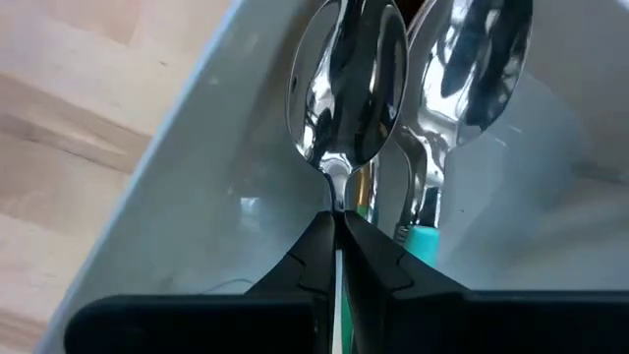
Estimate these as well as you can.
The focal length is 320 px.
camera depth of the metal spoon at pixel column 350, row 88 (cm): 10.3
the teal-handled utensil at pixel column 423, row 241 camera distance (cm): 11.8
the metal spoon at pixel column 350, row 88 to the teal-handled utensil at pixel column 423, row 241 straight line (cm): 6.1
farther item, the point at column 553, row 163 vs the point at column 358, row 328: point at column 553, row 163
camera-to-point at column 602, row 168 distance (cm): 12.7
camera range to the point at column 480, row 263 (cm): 14.4
